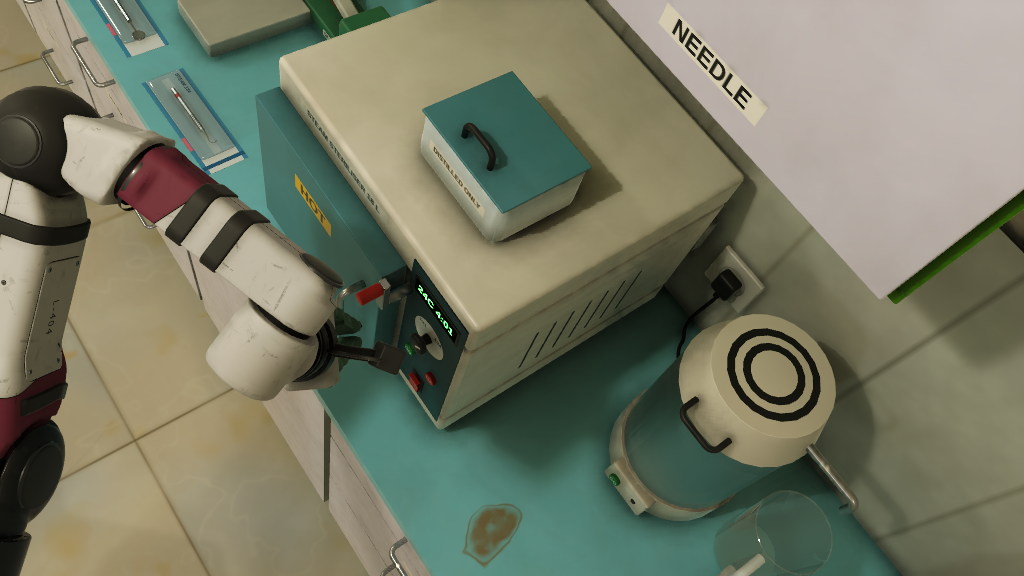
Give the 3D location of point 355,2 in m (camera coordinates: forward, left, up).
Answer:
(1.545, 0.292, 0.533)

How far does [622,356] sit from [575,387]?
0.10 metres

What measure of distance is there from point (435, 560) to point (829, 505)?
624 mm

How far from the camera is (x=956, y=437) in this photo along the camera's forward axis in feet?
3.47

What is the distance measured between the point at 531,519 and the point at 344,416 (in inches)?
12.20

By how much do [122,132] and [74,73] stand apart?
5.497ft

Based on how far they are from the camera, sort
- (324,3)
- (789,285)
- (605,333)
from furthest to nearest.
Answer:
(324,3)
(605,333)
(789,285)

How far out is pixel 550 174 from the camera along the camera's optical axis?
92.9 cm

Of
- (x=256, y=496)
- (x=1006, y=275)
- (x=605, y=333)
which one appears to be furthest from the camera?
(x=256, y=496)

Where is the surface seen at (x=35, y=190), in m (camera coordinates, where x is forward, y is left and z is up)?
(0.643, 0.370, 0.076)

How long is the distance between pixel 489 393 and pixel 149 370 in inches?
48.49

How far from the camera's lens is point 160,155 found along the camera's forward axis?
640mm

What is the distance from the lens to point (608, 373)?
132.8 cm

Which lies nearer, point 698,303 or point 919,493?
point 919,493

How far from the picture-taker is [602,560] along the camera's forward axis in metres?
1.19

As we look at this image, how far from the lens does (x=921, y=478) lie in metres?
1.14

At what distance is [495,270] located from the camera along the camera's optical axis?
944 millimetres

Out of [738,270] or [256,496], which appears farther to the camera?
[256,496]

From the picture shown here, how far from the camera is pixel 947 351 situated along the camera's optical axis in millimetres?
1009

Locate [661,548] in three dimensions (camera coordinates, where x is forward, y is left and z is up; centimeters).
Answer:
(121.1, -21.9, -38.1)

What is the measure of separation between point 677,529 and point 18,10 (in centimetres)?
245.8

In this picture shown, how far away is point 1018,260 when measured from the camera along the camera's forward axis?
880 mm

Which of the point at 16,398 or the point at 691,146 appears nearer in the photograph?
the point at 16,398
